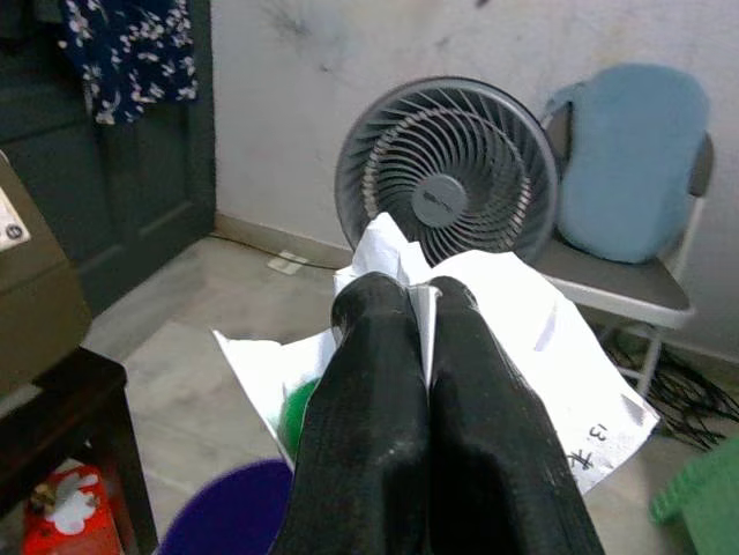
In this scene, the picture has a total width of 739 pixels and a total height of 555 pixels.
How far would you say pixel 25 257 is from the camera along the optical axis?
409 millimetres

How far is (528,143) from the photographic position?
19.24 inches

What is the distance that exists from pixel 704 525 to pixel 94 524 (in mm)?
1022

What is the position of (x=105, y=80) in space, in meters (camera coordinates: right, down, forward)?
(-0.502, -0.370, 0.890)

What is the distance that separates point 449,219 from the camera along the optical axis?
0.529 metres

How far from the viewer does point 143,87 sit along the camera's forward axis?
1073mm

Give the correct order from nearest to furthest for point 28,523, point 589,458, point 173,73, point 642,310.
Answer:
1. point 589,458
2. point 28,523
3. point 642,310
4. point 173,73

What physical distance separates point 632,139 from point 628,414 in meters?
1.104

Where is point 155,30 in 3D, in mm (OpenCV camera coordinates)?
(-474, -540, 1034)

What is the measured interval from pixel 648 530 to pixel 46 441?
104.3 cm

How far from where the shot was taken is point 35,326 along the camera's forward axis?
0.422 meters

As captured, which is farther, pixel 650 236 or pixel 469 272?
pixel 650 236

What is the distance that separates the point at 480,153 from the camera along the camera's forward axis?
20.00 inches

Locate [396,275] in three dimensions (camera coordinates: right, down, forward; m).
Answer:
(0.006, 0.000, 0.109)

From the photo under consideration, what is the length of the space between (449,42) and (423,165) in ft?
2.575

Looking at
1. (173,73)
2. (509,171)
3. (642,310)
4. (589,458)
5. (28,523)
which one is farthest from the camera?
(173,73)

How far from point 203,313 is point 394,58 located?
0.829 metres

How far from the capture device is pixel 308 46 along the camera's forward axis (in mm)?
1247

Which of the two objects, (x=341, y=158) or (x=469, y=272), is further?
(x=341, y=158)

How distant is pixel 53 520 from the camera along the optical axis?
0.706 metres

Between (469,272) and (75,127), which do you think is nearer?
(469,272)

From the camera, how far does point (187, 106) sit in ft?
4.227

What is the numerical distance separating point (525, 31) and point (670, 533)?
1115mm
